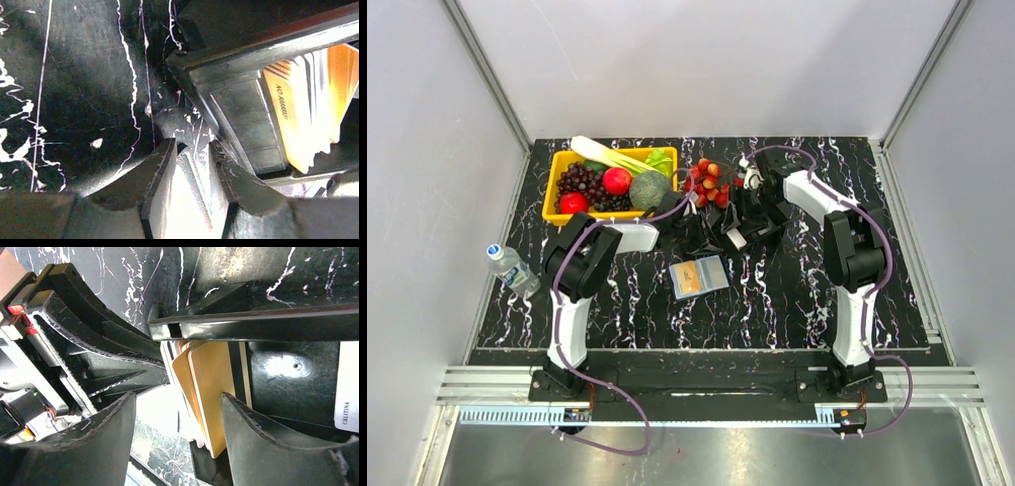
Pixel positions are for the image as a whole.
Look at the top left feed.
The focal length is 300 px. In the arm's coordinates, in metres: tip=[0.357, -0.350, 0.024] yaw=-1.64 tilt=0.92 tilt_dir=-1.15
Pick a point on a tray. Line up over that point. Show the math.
Tray: at (284, 36)
Going straight down, the gripper lands at: (176, 137)
Gap right in the image ≈ -0.007 m (measured parallel to the ground, though from here the point appears right of the landing spot)
Gap up in the image ≈ 0.065 m
Image right, in the arm's axes = (cos(yaw), sin(yaw)) = (cos(-1.64), sin(-1.64)) = (-0.069, -0.998)
Image up, in the arm's axes = (-sin(yaw), cos(yaw)) = (0.998, -0.069)
Move = gap right * image right + gap up * image up = -0.007 * (-0.069, -0.998) + 0.065 * (0.998, -0.069) = (0.065, 0.003) m
New position = tip + move = (0.357, -0.350) + (0.065, 0.003) = (0.422, -0.347) m
Length of the move = sqrt(0.065^2 + 0.003^2) = 0.065 m
Lined up before the move (within 0.02 m)? 0.065 >= 0.02, so no
